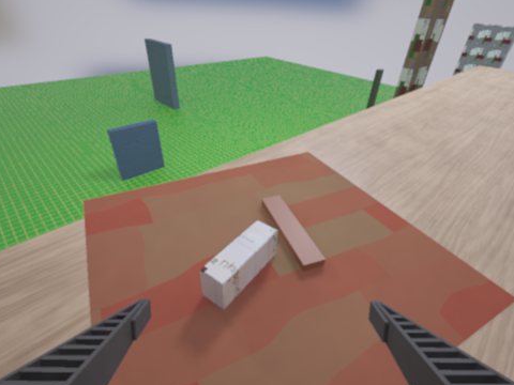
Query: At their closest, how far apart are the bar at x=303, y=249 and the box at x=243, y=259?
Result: Around 1.4 centimetres
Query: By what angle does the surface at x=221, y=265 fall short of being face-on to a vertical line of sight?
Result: Around 0°
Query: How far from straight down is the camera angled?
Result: Around 56°
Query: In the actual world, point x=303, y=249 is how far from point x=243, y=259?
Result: Around 6.4 centimetres
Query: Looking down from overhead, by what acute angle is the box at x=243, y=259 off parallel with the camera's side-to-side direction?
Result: Around 54°
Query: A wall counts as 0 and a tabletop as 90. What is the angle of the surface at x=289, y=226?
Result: Around 90°
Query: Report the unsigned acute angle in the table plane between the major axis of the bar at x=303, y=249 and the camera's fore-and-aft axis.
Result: Around 21°
